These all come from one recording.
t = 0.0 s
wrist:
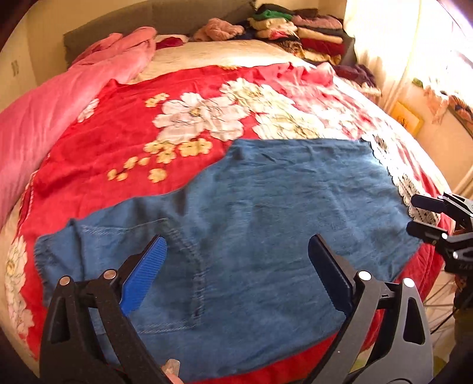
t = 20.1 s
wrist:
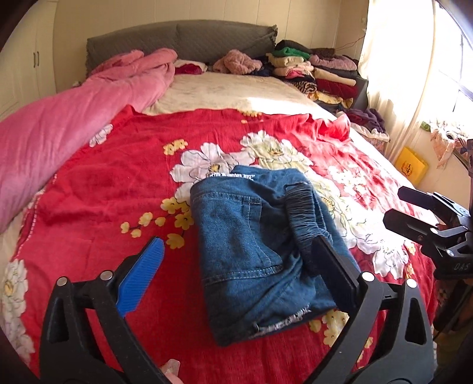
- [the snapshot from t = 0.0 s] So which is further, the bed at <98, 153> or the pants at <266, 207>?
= bed
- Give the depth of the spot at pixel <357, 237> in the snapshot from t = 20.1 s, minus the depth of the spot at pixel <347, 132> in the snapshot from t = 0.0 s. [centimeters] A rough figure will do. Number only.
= -7
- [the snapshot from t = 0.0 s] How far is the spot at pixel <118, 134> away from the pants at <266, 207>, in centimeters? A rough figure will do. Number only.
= 27
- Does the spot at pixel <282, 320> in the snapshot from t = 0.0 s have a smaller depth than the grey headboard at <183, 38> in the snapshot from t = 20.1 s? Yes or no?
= yes
